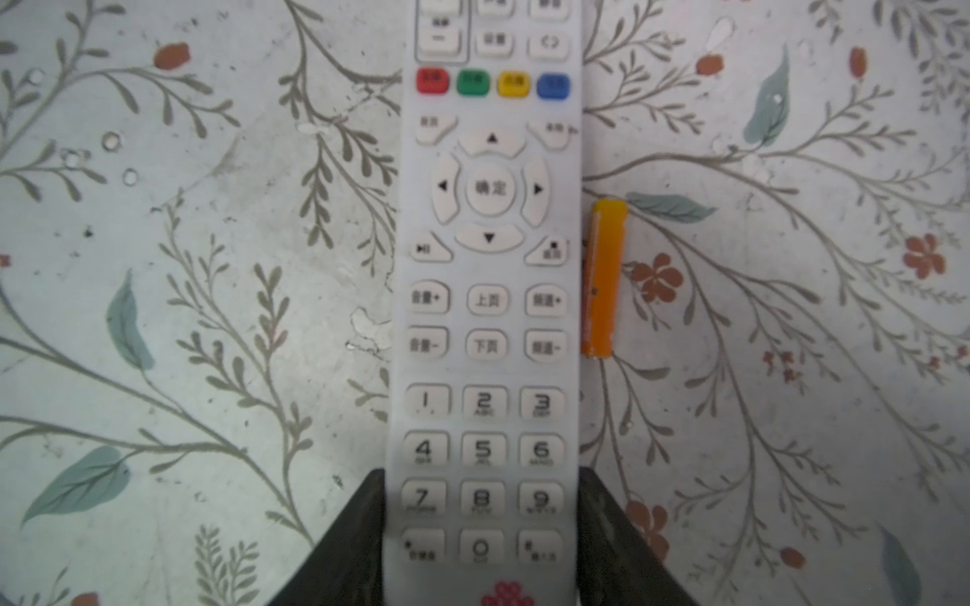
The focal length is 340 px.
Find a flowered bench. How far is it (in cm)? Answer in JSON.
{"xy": [210, 263], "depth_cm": 10.4}
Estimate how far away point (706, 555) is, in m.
0.106
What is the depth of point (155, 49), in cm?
10.4
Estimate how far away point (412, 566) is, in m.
0.081
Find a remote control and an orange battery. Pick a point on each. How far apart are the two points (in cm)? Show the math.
Remote control: pixel (488, 293), depth: about 8.5 cm
Orange battery: pixel (604, 278), depth: about 9.9 cm
Offset across the image: about 3.4 cm
Depth offset = 9.9 - 8.5 = 1.4 cm
Straight-line distance = sqrt(offset across the image^2 + depth offset^2) = sqrt(3.4^2 + 1.4^2) = 3.7 cm
